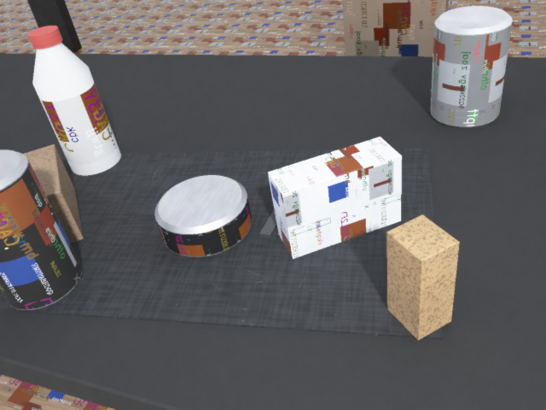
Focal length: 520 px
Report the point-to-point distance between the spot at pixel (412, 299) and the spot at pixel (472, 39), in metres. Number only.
0.294
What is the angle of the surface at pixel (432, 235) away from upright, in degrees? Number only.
90
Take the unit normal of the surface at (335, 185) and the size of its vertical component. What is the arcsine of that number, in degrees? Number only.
0
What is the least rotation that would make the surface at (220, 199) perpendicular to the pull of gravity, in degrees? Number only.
0
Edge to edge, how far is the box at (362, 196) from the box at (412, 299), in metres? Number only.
0.079
